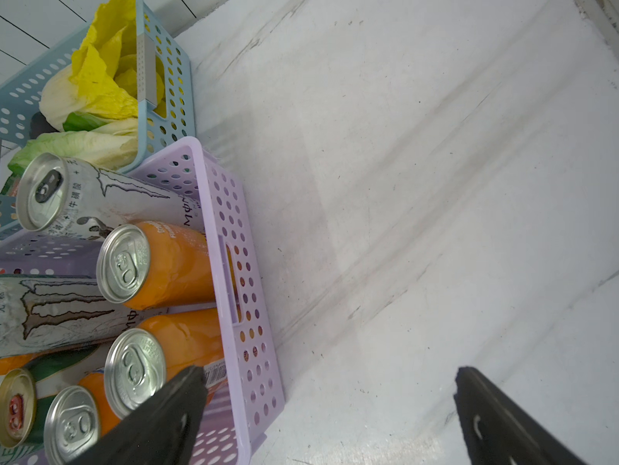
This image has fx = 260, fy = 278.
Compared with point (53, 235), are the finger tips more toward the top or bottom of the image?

bottom

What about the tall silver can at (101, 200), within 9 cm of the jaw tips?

no

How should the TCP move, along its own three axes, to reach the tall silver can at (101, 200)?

left by 17.3 cm, up by 2.1 cm, forward by 12.0 cm

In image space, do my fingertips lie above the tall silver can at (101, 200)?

no

